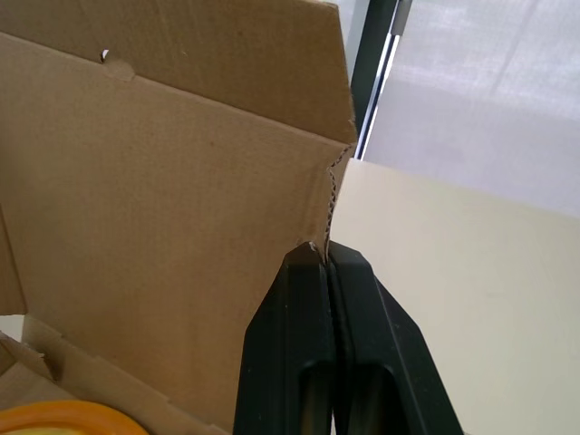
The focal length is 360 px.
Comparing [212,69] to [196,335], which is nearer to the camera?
[212,69]

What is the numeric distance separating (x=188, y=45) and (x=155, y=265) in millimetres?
87

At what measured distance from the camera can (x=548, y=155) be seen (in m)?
0.596

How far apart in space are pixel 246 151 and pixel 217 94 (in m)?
0.018

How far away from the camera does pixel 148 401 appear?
201mm

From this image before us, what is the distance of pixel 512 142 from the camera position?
61.5 centimetres

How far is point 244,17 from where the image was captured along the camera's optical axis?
77mm

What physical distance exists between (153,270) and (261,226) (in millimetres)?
60

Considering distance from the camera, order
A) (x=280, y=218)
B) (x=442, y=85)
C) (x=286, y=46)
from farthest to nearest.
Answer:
1. (x=442, y=85)
2. (x=280, y=218)
3. (x=286, y=46)

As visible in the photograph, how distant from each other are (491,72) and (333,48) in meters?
0.629

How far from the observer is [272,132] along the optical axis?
0.101 m

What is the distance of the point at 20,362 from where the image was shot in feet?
0.724

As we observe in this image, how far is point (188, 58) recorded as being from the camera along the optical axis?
0.099 meters

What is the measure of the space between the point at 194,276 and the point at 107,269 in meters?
0.051

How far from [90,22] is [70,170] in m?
0.061

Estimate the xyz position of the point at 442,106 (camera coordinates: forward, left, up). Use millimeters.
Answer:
(639, -274, 203)

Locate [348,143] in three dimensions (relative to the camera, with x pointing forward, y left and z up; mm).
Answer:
(94, -15, 20)

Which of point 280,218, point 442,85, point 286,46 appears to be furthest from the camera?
point 442,85

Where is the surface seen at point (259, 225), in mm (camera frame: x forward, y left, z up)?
(114, 10, -2)

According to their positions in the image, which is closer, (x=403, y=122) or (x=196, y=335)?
(x=196, y=335)

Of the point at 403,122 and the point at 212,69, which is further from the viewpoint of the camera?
the point at 403,122

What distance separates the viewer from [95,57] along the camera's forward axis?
0.117m

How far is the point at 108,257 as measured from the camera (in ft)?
0.509
